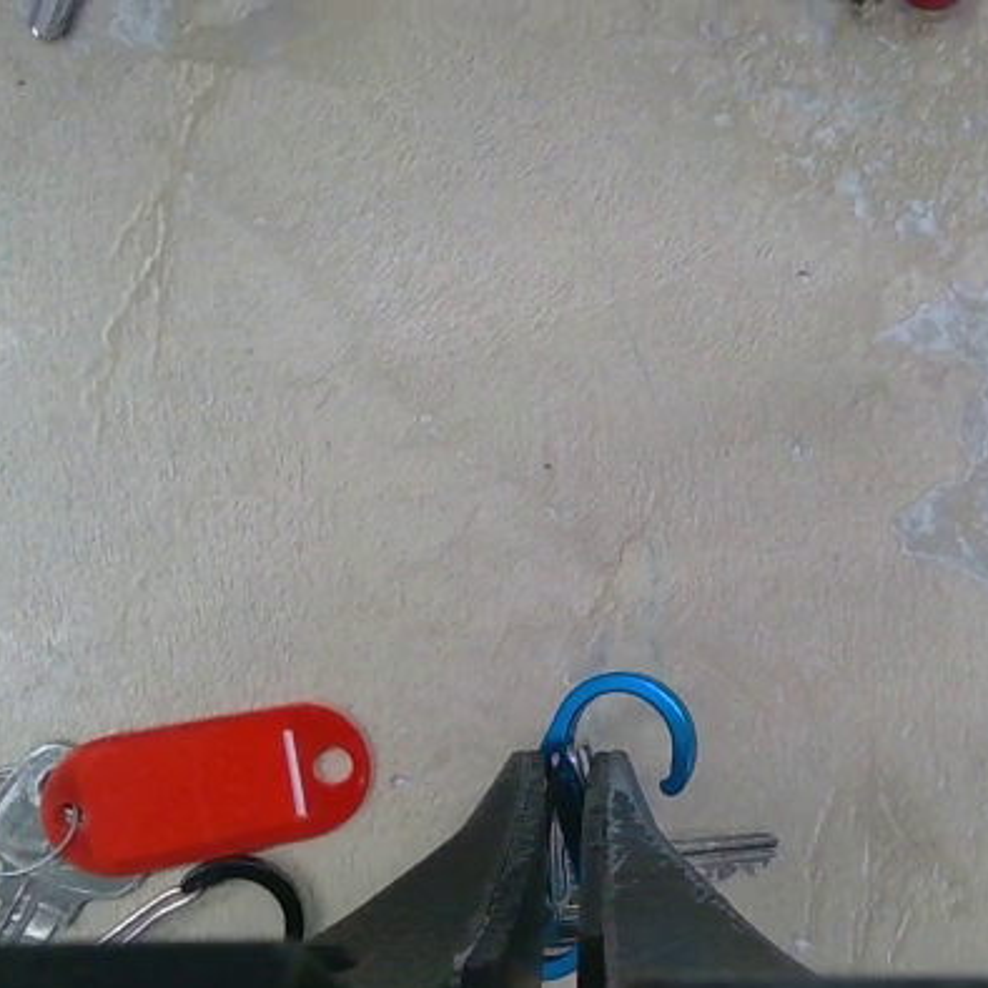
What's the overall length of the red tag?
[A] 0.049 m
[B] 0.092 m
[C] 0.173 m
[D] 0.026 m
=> [A] 0.049 m
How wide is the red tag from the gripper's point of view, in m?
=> 0.022 m
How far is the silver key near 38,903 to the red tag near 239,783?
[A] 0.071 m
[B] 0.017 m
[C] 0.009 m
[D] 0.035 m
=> [D] 0.035 m
